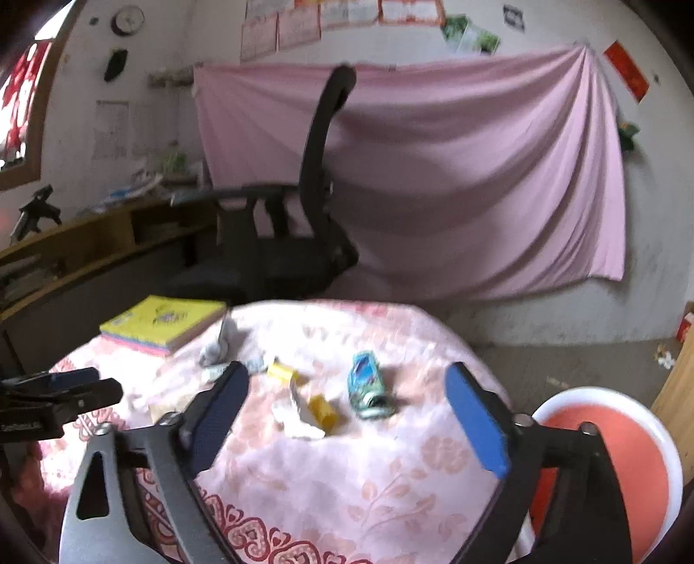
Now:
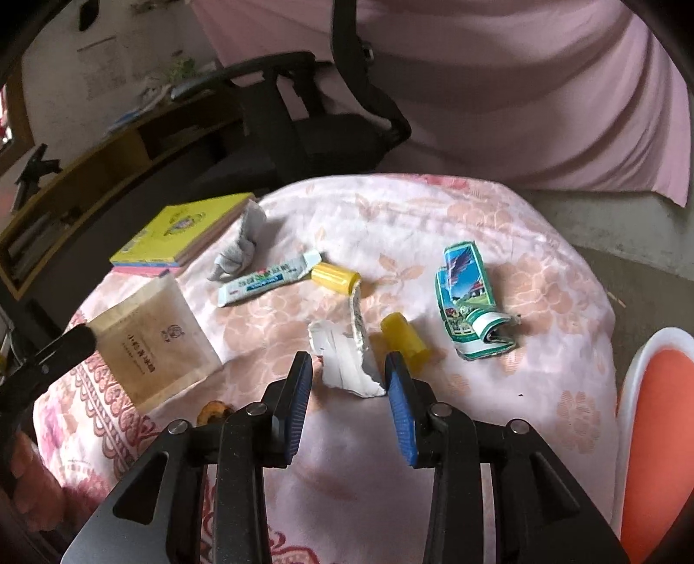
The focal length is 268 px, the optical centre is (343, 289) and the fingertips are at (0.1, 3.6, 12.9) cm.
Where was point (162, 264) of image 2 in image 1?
[152, 345]
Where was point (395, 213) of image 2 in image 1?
[326, 332]
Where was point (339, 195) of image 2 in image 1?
[289, 317]
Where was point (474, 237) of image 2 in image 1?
[376, 348]
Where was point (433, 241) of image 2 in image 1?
[350, 352]
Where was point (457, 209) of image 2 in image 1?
[369, 331]
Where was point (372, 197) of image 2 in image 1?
[312, 320]
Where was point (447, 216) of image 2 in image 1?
[361, 335]
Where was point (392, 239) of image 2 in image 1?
[322, 350]
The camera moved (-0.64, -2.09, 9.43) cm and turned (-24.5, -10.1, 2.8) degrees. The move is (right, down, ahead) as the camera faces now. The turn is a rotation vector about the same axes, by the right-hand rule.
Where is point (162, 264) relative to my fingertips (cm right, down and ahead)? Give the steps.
Match in image 1: (152, 345)
Lens distortion: too large to triangulate
Depth by eye ≈ 22.4 cm
Right of the camera ≈ -18.3 cm
Down from the camera ≈ -2.5 cm
Offset = (right, down, depth) - fingertips = (-18.3, -2.5, 22.4) - (0.1, 3.6, 12.9) = (-18.4, -6.1, 9.5) cm
Between the fingers? no
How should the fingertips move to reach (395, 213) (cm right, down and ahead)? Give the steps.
Match in image 1: (326, 332)
Lens distortion: too large to triangulate
Depth by eye ≈ 19.5 cm
Right of the camera ≈ 4.0 cm
Down from the camera ≈ -5.8 cm
Offset = (right, down, depth) - fingertips = (4.0, -5.8, 19.5) - (0.1, 3.6, 12.9) = (3.9, -9.4, 6.6) cm
Between the fingers? no
